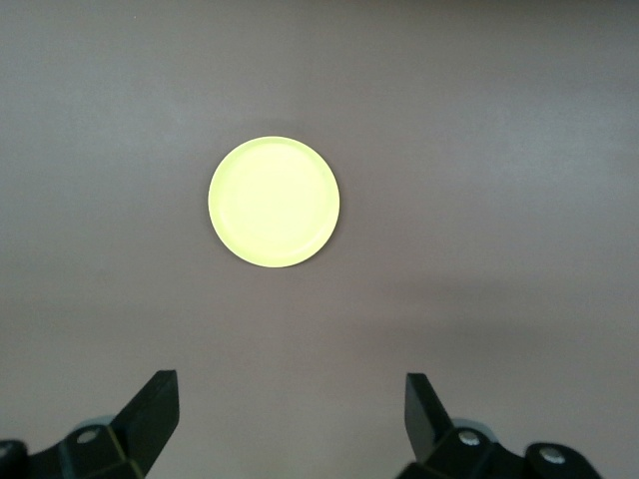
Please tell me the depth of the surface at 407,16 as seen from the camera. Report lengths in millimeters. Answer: about 535 mm
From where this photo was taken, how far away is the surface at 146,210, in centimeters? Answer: about 56.1 cm
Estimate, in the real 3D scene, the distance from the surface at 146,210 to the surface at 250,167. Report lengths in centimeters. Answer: about 16.5 cm
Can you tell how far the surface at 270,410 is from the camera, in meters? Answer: about 0.611 m
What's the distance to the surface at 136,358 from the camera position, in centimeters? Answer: about 59.2 cm
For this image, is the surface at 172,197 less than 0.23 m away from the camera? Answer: no
